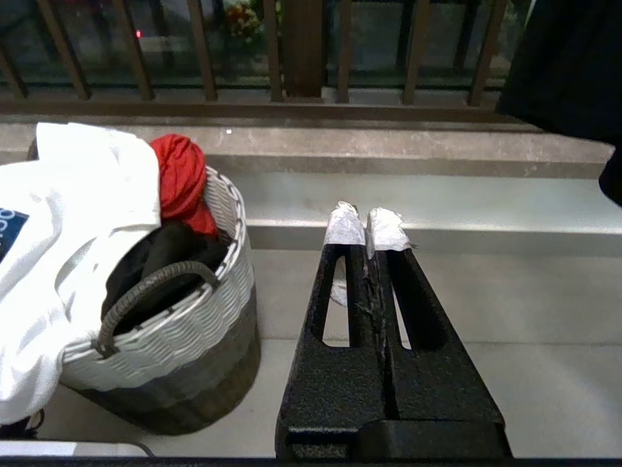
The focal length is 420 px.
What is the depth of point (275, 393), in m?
0.766
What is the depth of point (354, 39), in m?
0.753
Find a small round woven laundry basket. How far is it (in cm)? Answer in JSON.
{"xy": [195, 336], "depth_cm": 51.6}
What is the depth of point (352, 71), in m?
0.803
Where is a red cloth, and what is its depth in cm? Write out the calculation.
Location: (181, 176)
Endpoints: (160, 189), (206, 182)
Size in the image = √((206 − 160)² + (189 − 182)²) = 47 px
Real size ≈ 7.1 cm
Distance from the camera = focal length × real size ÷ size in the image = 420 × 7.1 ÷ 47 = 63.4 cm
